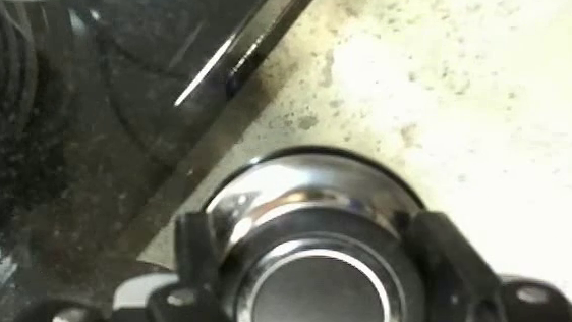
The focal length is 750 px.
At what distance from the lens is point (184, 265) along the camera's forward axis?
0.141m

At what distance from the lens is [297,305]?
0.523 ft

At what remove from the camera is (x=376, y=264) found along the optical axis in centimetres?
15.8

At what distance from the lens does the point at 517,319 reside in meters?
0.127

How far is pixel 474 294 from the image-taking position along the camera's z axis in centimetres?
14.0
